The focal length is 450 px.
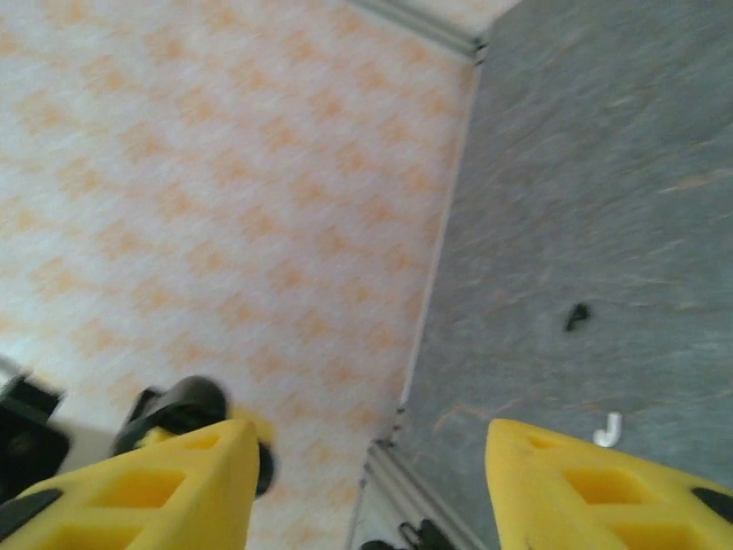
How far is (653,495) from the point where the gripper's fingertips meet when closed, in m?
0.050

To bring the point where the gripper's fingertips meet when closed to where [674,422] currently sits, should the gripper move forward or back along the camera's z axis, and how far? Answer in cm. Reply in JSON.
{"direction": "forward", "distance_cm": 24.4}

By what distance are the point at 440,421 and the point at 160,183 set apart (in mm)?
523

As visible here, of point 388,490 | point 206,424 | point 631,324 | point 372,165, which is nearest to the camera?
point 206,424

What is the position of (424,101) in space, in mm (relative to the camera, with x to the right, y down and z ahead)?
(94, -299, 788)

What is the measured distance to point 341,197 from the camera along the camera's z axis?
74.9 cm

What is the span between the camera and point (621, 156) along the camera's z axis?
0.433 m

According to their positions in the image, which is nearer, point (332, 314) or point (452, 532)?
point (452, 532)

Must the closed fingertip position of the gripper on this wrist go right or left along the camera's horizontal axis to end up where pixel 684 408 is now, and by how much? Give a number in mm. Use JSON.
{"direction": "right", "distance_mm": 235}

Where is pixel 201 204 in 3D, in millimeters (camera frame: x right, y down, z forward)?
(-255, -100, 670)

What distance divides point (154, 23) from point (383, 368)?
64.2cm

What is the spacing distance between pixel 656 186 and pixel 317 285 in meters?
0.501

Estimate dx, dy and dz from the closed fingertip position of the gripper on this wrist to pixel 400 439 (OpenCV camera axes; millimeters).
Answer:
(46, 232, 616)

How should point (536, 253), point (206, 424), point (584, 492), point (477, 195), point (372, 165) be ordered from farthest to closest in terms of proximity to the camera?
point (372, 165), point (477, 195), point (536, 253), point (206, 424), point (584, 492)

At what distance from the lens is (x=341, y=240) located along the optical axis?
754 mm

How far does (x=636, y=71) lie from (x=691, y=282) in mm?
225

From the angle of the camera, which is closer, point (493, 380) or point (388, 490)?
point (493, 380)

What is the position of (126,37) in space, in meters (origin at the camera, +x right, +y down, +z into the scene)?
(-0.341, -0.326, 0.618)

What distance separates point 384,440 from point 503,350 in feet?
1.205

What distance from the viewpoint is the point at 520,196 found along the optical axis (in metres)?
0.563

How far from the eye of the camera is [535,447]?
3.01 inches

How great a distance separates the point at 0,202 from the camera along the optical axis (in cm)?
58.2

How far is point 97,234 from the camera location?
623 millimetres

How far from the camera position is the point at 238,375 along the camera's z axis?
0.708 m

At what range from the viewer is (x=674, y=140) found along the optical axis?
1.267 feet

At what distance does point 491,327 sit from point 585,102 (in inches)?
11.00

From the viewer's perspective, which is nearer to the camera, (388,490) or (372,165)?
(388,490)
